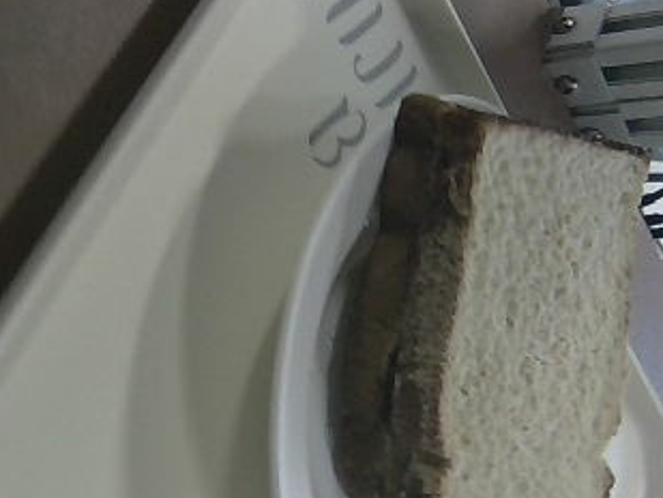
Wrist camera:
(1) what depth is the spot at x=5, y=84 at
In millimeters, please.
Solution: ~240 mm
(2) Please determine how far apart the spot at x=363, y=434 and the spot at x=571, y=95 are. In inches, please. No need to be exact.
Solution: ~9 in
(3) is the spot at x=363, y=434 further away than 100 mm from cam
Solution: Yes
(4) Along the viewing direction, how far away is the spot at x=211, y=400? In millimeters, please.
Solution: ~288 mm
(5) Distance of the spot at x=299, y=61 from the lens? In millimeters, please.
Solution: ~322 mm
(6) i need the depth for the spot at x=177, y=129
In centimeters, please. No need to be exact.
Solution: ~28 cm
